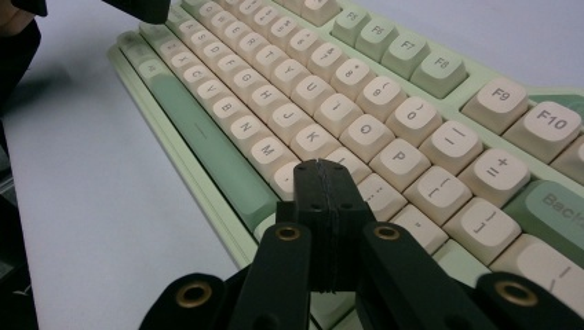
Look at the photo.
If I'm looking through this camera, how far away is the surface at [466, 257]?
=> 98 millimeters
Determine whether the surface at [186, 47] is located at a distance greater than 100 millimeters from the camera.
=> Yes
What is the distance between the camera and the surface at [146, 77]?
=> 186 millimeters
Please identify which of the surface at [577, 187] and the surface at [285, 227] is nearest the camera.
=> The surface at [285, 227]
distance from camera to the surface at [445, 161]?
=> 116 millimeters
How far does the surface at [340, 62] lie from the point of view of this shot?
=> 152 millimeters
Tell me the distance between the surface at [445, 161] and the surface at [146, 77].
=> 174 millimeters
